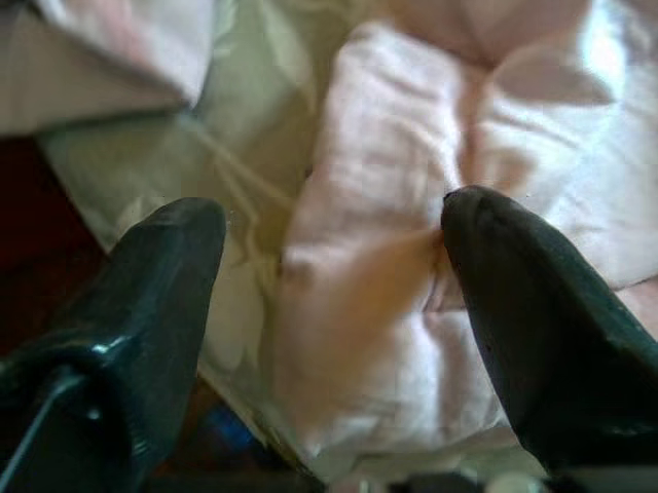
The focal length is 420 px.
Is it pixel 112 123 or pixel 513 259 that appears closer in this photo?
pixel 513 259

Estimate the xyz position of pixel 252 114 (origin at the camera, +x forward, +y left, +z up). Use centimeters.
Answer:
(13.8, 2.4, 4.3)

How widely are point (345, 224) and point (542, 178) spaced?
53 millimetres

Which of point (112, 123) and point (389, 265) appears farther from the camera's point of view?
point (112, 123)

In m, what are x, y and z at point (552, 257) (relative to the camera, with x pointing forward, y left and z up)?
(0.066, -0.037, -0.002)

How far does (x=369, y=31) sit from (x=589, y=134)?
68 mm

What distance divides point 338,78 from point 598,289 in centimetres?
8.1

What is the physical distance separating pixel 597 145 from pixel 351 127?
0.068 metres

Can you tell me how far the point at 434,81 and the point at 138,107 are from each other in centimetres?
10.1

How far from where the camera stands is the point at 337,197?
10.4cm

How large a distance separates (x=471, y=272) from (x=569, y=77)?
63 mm

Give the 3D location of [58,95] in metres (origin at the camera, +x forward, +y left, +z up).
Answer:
(0.144, 0.094, 0.052)

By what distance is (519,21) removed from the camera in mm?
111

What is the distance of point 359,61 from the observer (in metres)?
0.113

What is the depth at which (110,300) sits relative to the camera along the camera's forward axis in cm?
5.8

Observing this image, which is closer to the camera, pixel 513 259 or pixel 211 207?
pixel 513 259

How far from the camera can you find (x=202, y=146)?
142mm

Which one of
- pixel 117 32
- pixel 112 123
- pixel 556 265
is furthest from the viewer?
pixel 112 123

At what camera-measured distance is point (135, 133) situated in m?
0.149

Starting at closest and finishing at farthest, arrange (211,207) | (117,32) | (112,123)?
(211,207), (117,32), (112,123)

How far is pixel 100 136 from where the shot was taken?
15.3cm

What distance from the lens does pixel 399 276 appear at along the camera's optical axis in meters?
0.103

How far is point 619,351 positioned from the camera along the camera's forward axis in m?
0.054
